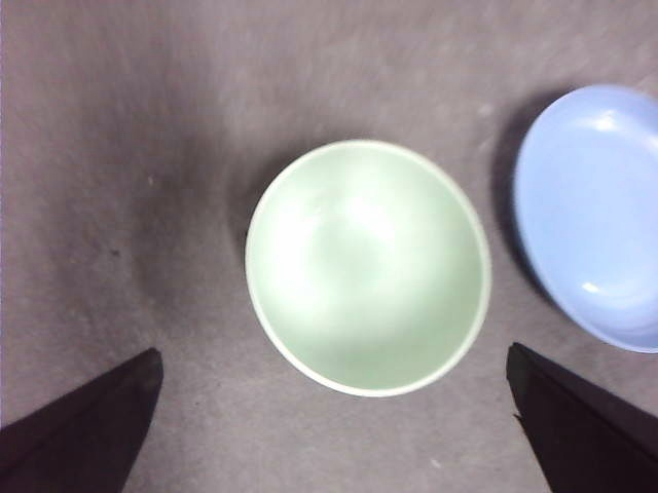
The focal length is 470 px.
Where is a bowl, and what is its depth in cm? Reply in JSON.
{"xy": [368, 268], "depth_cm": 30.1}
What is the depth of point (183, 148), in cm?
28.8
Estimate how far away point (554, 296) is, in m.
0.313
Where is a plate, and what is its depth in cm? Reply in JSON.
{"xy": [600, 216], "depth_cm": 35.4}
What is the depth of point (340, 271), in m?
0.295
